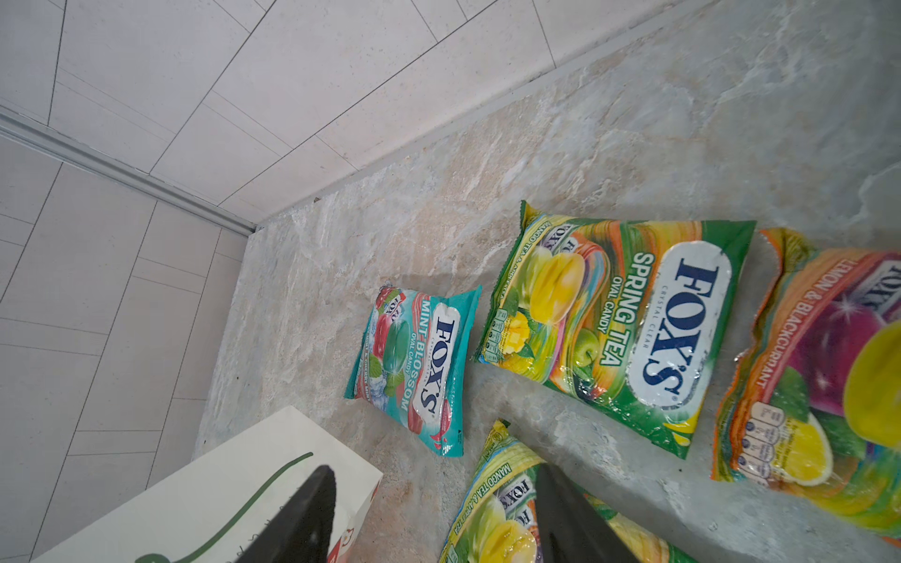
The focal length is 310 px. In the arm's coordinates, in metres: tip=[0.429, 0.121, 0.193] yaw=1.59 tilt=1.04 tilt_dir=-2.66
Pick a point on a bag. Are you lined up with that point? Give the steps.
Bag: pixel (611, 298)
Going straight down, the gripper lands at: (580, 463)
Error right in the picture ~ 0.047 m
Error up in the picture ~ 0.092 m
Picture right, in the arm's axes = (cos(yaw), sin(yaw)) = (cos(1.59), sin(1.59)) = (-0.019, 1.000)
Picture up, in the arm's axes = (-sin(yaw), cos(yaw)) = (-1.000, -0.019)
Move = error right * picture right + error up * picture up = 0.047 * (-0.019, 1.000) + 0.092 * (-1.000, -0.019) = (-0.093, 0.045) m
Target = tip + move = (0.429, 0.121) + (-0.093, 0.045) = (0.336, 0.166) m
Length of the move = sqrt((-0.093)**2 + 0.045**2) = 0.103 m
Lined up (within 0.02 m)? 0.103 >= 0.02, so no
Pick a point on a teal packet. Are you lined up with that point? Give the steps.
Teal packet: pixel (411, 358)
Going straight down, the gripper lands at: (580, 463)
Error right in the picture ~ -0.128 m
Error up in the picture ~ 0.083 m
Picture right, in the arm's axes = (cos(yaw), sin(yaw)) = (cos(1.59), sin(1.59)) = (-0.019, 1.000)
Picture up, in the arm's axes = (-sin(yaw), cos(yaw)) = (-1.000, -0.019)
Move = error right * picture right + error up * picture up = -0.128 * (-0.019, 1.000) + 0.083 * (-1.000, -0.019) = (-0.081, -0.130) m
Target = tip + move = (0.429, 0.121) + (-0.081, -0.130) = (0.348, -0.009) m
Length of the move = sqrt((-0.081)**2 + (-0.130)**2) = 0.153 m
Lined up (within 0.02 m)? 0.153 >= 0.02, so no
